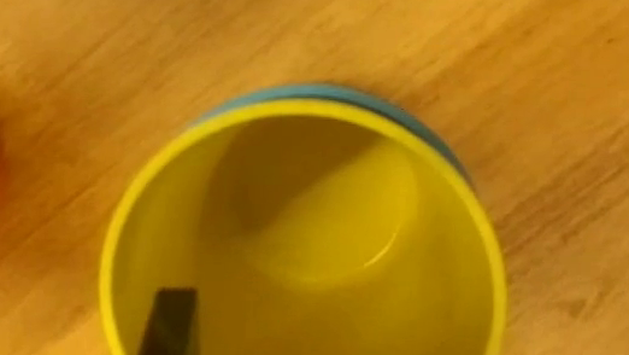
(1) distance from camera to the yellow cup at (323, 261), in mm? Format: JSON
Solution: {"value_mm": 274}
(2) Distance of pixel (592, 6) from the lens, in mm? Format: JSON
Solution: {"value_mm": 255}
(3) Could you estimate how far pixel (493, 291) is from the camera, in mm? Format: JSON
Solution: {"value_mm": 180}
